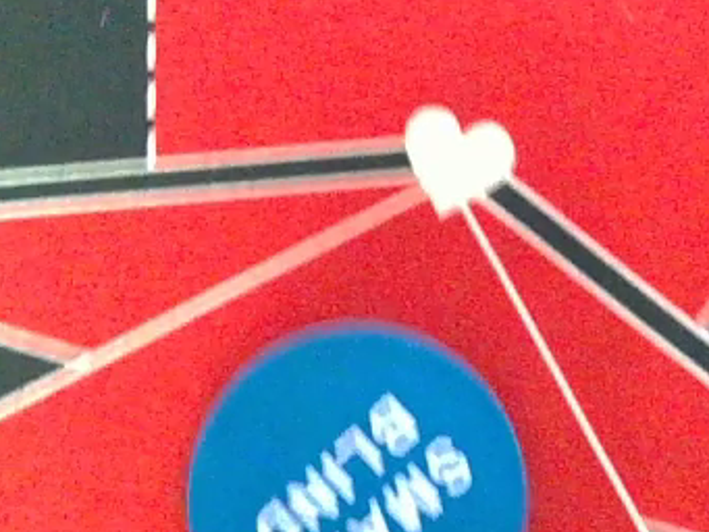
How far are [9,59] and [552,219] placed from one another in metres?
0.09

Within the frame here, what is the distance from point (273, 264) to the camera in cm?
12.2

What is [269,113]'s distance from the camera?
12.5cm

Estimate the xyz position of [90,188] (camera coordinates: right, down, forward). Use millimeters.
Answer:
(-40, -12, 123)

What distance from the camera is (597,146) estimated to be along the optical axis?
0.12 m

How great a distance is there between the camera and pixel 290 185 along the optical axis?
0.405 ft

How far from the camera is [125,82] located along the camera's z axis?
12.5 cm

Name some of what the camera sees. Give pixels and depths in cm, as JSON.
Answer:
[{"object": "round mat", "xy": [643, 3], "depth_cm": 12.9}, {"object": "blue disc", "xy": [358, 497], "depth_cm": 11.1}]

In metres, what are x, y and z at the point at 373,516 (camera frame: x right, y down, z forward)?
(0.003, 0.035, 0.111)

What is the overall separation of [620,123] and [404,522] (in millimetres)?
69

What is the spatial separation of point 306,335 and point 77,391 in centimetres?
3.5

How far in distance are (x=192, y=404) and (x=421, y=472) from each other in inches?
1.37

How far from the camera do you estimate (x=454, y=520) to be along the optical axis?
11.2 centimetres

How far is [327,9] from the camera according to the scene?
0.13m

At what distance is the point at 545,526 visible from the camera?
117 millimetres
